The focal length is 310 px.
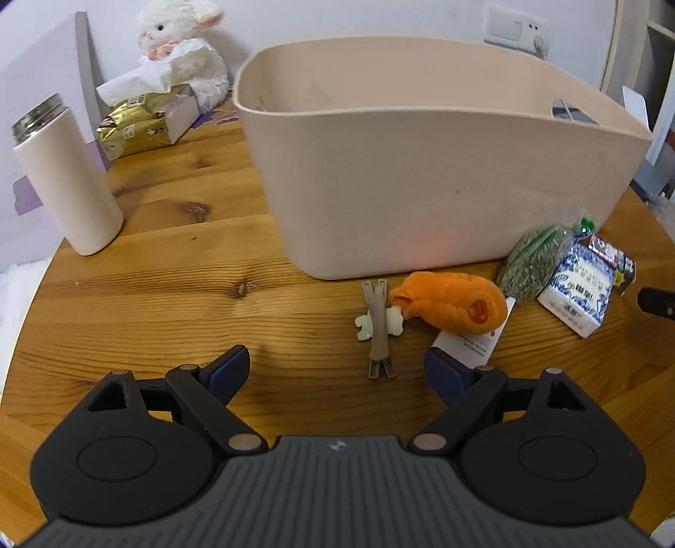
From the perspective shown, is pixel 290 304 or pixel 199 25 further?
pixel 199 25

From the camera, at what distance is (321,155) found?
11.9 centimetres

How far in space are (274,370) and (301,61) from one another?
0.855ft

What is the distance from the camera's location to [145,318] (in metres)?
0.195

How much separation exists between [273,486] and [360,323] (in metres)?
0.138

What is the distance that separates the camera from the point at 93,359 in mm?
173

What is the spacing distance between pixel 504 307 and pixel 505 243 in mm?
52

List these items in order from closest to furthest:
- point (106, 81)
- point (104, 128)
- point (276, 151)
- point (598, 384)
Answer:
point (276, 151), point (598, 384), point (104, 128), point (106, 81)

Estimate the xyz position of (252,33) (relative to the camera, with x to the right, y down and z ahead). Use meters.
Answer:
(-0.160, -0.446, 0.438)

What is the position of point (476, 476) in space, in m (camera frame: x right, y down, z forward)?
(0.026, 0.038, 0.046)

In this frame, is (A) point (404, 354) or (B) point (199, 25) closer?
(A) point (404, 354)

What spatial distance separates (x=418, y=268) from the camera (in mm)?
195

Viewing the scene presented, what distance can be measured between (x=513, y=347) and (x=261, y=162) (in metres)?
0.175

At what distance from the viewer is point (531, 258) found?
0.529 ft

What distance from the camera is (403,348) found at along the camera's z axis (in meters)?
0.175

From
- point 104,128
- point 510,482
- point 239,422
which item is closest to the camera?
point 510,482

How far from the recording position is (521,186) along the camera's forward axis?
0.461 feet

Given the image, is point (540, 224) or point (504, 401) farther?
point (540, 224)

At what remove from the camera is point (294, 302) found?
199mm

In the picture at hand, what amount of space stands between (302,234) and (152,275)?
0.143 metres

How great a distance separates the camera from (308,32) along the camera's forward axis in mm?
452

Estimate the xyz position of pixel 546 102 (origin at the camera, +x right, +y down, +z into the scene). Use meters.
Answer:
(0.225, -0.187, 0.247)

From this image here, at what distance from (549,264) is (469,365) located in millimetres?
84
